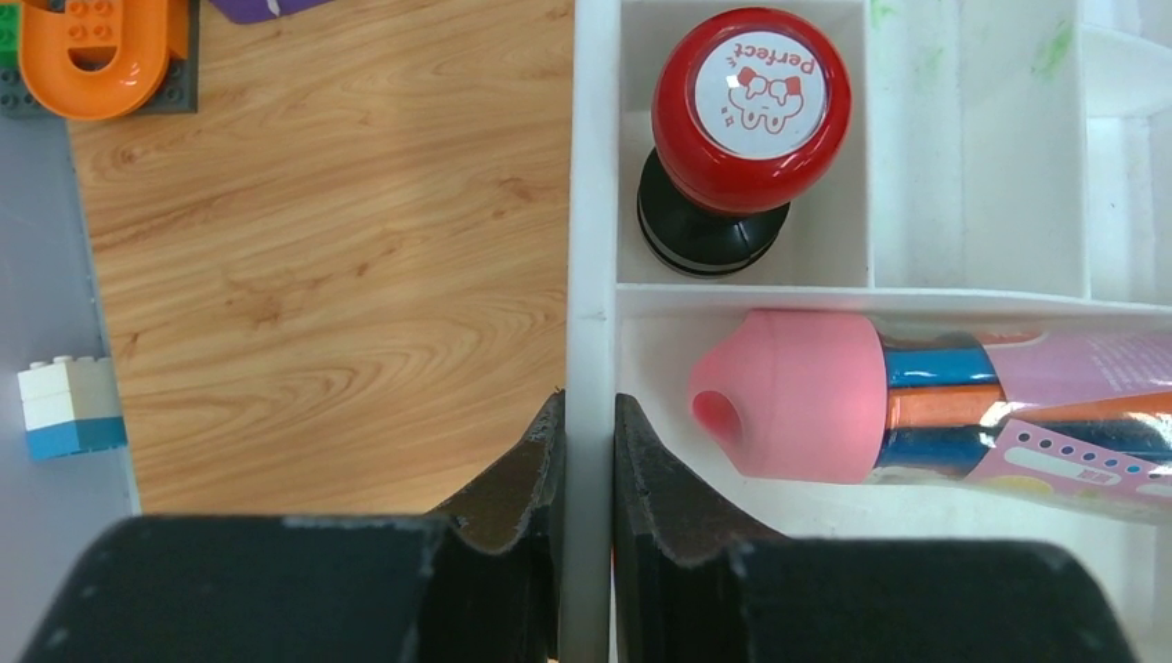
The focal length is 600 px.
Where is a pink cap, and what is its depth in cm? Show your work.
Pixel: (787, 386)
Edge pixels: (688, 392), (886, 399)
Apparent size = √((886 - 688)² + (399 - 392)²) = 198 px
Real size ≈ 4.4 cm
Depth = focal length · real size / apparent size = 600 · 4.4 / 198 = 13.3 cm
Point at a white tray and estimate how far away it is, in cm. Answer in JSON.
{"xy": [987, 210], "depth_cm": 16.6}
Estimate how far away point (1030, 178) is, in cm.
15.4
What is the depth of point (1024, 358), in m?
0.132
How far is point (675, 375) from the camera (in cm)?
16.8
